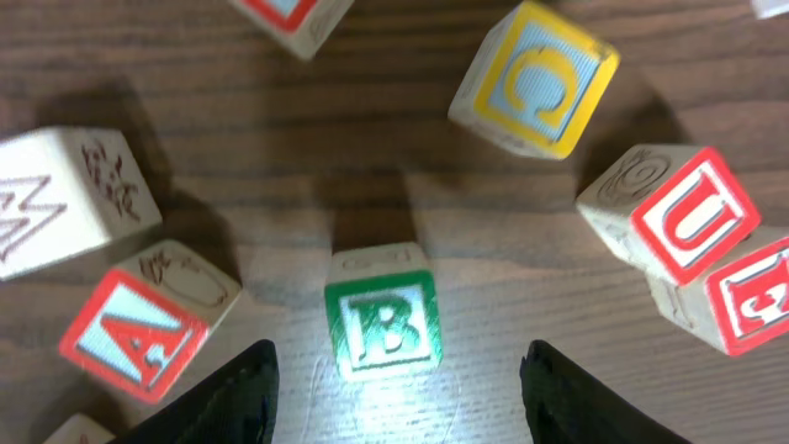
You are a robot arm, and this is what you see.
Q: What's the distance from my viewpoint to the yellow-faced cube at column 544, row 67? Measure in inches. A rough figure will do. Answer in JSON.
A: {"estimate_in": 4}
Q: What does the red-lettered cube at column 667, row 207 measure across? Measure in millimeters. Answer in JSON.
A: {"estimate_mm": 41}
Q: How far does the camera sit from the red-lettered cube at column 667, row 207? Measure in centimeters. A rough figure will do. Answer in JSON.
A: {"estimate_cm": 11}
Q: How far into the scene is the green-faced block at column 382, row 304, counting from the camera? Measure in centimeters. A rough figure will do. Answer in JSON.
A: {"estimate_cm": 11}
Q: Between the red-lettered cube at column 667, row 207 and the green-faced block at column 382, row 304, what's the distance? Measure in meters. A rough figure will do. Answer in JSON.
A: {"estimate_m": 0.08}
